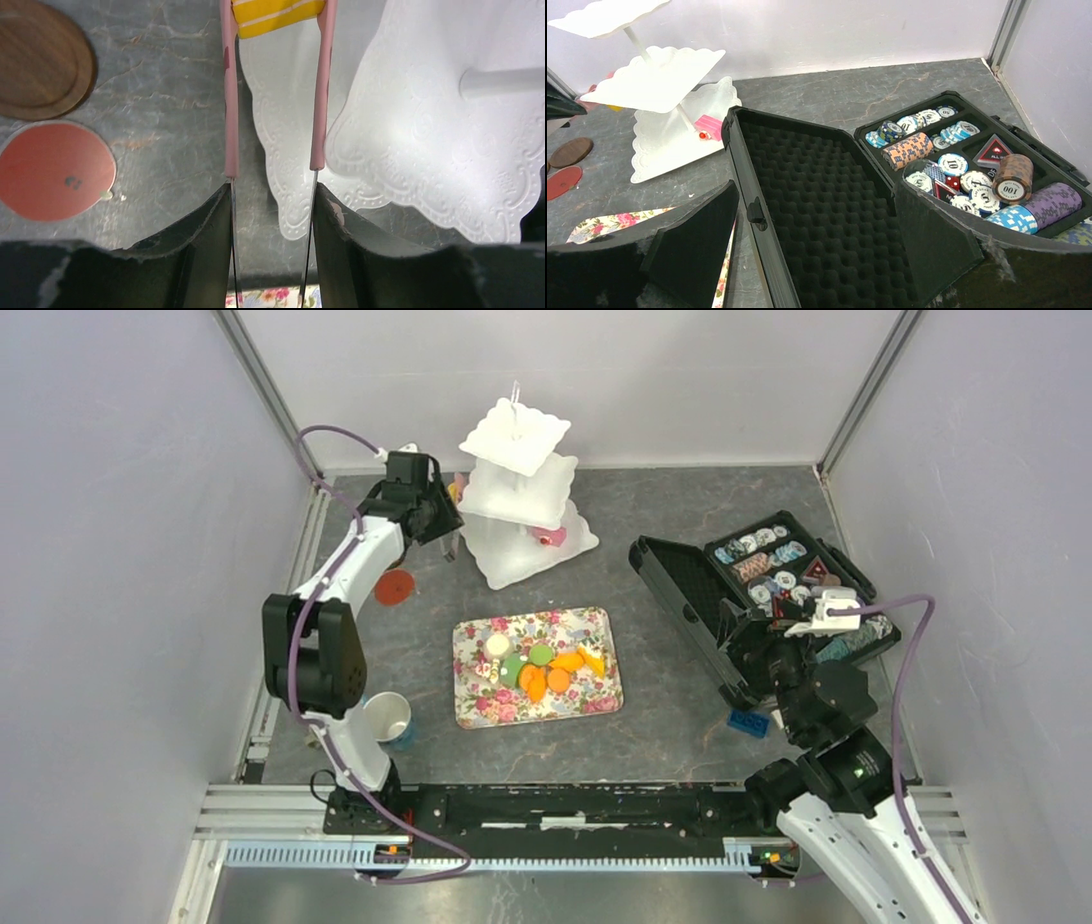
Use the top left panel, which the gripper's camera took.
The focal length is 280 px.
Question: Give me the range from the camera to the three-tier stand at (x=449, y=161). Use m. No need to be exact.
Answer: 0.17 m

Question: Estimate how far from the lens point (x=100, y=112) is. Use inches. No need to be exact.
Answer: 9 in

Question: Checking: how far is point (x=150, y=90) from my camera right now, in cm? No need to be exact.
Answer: 24 cm

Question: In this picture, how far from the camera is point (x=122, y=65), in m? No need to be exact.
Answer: 0.23 m

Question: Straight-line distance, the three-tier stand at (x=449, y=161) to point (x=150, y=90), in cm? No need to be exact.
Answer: 24 cm

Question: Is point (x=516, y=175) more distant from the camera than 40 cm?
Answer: no

